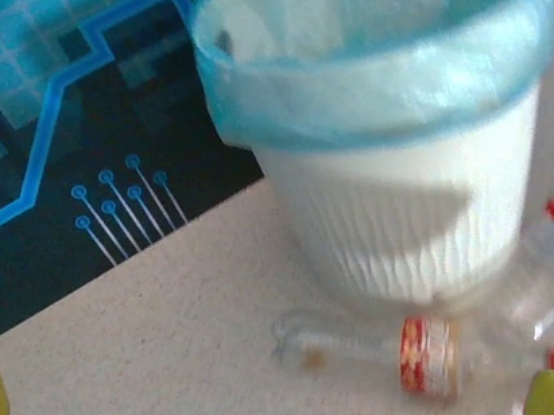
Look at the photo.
Operator: What distance separates pixel [313, 146] from the camera (centimetres)? Number only.
Robot: 34.2
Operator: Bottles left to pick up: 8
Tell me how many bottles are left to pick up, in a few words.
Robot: 8 bottles
Operator: Of the two, pixel [220, 206] and pixel [235, 80], which one is farther back?
Robot: pixel [220, 206]
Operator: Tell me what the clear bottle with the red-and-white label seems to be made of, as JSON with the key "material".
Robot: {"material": "plastic"}
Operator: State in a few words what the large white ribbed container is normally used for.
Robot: Holding trash
Operator: distance between the light-blue bag at [363, 84] and pixel [313, 146] (centimetres)? Number only.
Robot: 5.6
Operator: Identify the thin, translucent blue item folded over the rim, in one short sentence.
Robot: It is a plastic bin liner.
Operator: What's the camera's distance to the light-blue bag at [363, 84] (centimetres)? Number only.
Robot: 30.4
